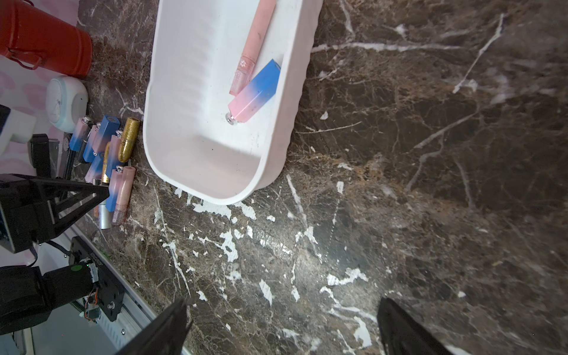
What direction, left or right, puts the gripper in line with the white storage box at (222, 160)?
left
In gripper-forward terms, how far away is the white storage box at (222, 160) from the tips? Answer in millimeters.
177 millimeters
